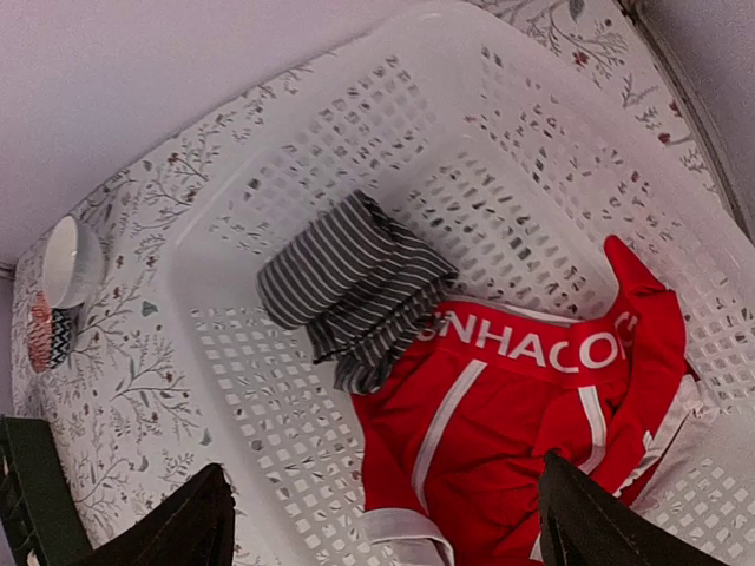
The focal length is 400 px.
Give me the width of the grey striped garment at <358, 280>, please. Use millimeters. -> 102 mm
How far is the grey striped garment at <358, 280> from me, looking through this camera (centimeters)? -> 25.2 cm
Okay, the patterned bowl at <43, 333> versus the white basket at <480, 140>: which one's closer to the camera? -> the white basket
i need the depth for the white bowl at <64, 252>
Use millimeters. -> 437 mm
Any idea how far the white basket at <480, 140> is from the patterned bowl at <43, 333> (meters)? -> 0.638 m
